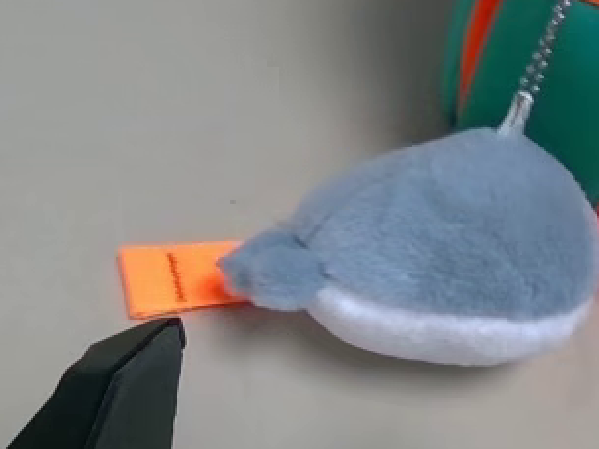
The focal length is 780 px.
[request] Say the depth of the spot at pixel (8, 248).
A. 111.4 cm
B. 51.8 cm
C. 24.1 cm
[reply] C
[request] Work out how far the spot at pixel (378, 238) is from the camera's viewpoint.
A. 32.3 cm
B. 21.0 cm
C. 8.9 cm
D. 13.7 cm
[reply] B
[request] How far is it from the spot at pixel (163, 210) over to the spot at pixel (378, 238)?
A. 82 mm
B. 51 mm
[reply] A
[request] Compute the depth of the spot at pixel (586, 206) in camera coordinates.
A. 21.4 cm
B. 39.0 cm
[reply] A
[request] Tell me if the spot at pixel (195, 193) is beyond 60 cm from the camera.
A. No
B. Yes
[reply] A
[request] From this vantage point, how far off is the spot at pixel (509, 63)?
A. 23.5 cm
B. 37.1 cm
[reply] A
